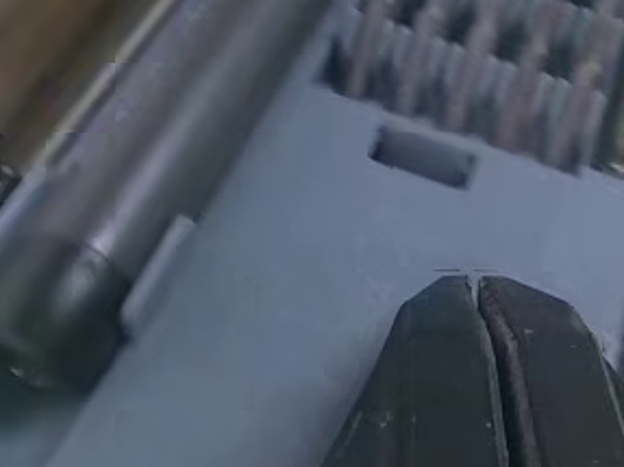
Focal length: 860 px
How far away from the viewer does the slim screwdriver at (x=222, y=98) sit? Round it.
~11 cm.
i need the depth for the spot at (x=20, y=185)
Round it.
~11 cm.
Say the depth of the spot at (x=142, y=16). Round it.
~13 cm.
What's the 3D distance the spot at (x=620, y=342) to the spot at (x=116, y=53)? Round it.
~8 cm.
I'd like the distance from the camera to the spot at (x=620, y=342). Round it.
~10 cm.
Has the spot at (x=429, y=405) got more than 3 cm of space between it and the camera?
Yes.
